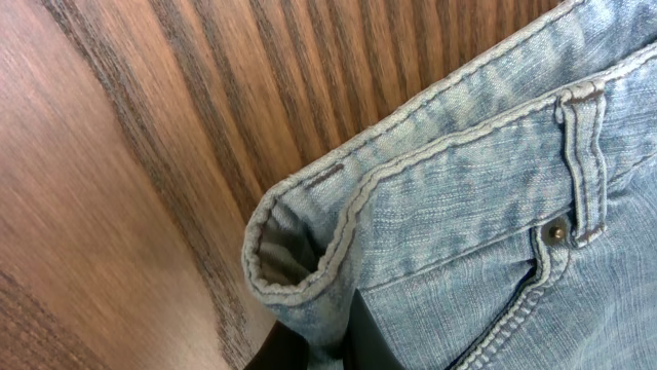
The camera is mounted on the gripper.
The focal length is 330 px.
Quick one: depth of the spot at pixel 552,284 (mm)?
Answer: 136 mm
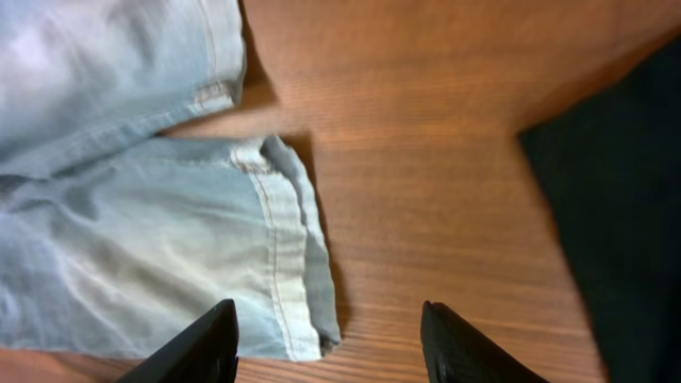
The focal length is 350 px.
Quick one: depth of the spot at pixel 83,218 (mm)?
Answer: 362 mm
